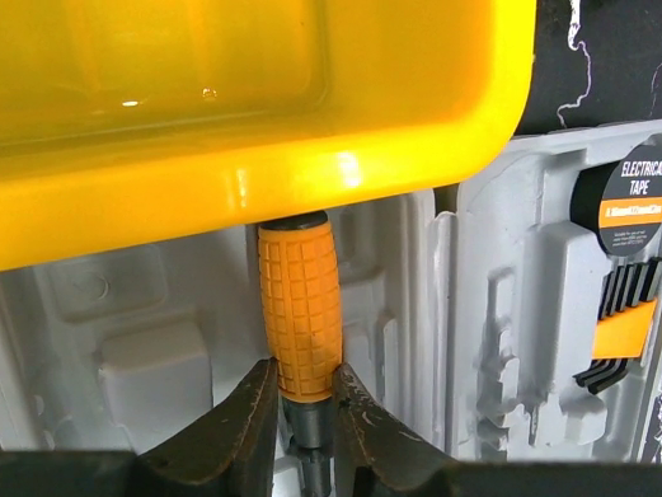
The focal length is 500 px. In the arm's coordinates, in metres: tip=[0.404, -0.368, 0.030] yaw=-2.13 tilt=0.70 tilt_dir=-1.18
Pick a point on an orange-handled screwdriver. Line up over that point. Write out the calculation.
Orange-handled screwdriver: pixel (300, 305)
Going straight down, the gripper lands at: (303, 373)
Offset right in the image ≈ -0.005 m
Offset up in the image ≈ 0.024 m
Image right, in the arm's axes = (cos(yaw), sin(yaw)) = (cos(-2.13), sin(-2.13)) = (-0.531, -0.848)
Image up, in the arm's axes = (-sin(yaw), cos(yaw)) = (0.848, -0.531)
Move = offset right × image right + offset up × image up = -0.005 × (-0.531, -0.848) + 0.024 × (0.848, -0.531) = (0.023, -0.009) m
Goal = tip + move = (0.404, -0.368) + (0.023, -0.009) = (0.427, -0.377) m
Distance to move = √(0.023² + (-0.009)²) = 0.025 m
Lined up to begin with (within 0.02 m)? 0.025 ≥ 0.02, so no
